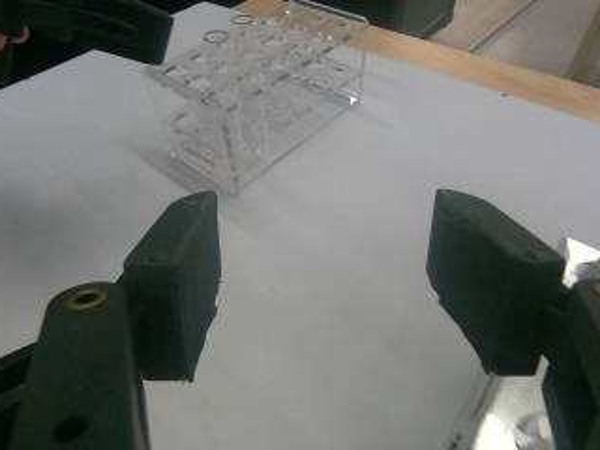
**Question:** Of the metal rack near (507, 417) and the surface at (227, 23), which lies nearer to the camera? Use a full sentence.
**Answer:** Checking the metal rack near (507, 417) against the surface at (227, 23), the one with less depth is the metal rack near (507, 417).

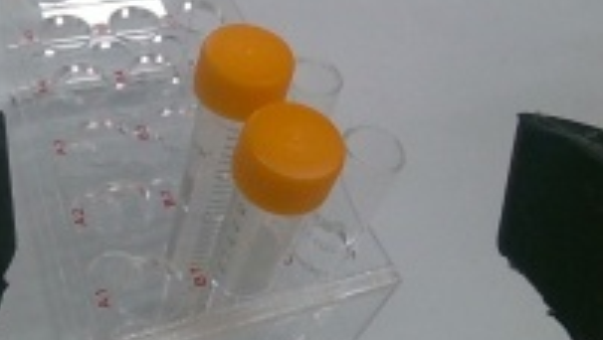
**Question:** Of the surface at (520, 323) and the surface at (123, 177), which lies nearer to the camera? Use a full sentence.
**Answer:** Checking the surface at (520, 323) against the surface at (123, 177), the one with less depth is the surface at (123, 177).

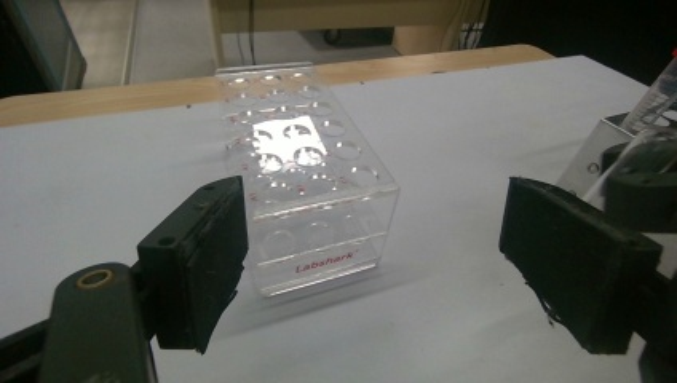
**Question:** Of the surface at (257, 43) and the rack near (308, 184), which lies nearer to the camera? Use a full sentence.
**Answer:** Checking the surface at (257, 43) against the rack near (308, 184), the one with less depth is the rack near (308, 184).

